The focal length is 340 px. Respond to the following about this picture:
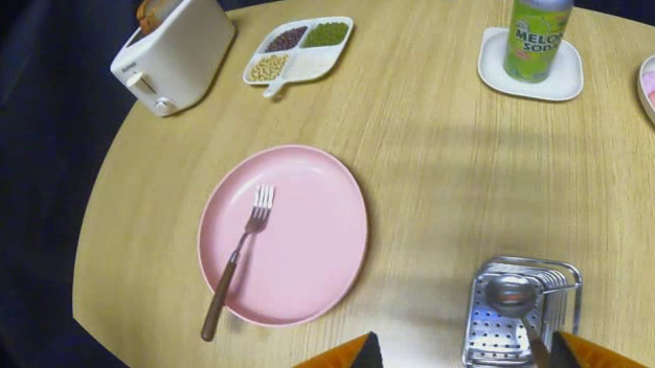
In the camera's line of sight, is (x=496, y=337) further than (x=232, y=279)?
No

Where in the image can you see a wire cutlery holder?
[513,328]

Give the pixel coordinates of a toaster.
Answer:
[174,63]

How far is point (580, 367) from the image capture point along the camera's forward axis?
0.257ft

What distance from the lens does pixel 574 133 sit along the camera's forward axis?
0.993 ft

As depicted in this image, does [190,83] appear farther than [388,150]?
Yes

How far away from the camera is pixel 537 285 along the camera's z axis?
0.777ft

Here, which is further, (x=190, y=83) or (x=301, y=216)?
(x=190, y=83)

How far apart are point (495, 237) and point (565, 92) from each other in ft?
0.741

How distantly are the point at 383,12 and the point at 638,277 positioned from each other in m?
0.553

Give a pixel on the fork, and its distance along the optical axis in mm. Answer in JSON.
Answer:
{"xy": [236, 260], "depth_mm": 337}

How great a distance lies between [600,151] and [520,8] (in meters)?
0.201

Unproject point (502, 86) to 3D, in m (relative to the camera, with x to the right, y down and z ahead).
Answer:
(0.195, -0.138, 0.351)

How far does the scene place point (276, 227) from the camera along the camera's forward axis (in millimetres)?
364

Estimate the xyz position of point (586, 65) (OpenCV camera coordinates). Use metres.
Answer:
(0.321, -0.197, 0.335)

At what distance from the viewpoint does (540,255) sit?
0.864 ft

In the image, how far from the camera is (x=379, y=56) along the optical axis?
43.8 cm

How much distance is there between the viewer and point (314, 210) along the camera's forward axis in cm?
35.5

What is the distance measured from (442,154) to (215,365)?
1.235 ft

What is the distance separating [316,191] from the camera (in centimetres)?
36.3

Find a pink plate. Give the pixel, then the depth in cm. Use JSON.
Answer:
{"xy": [300, 246], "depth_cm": 34.6}
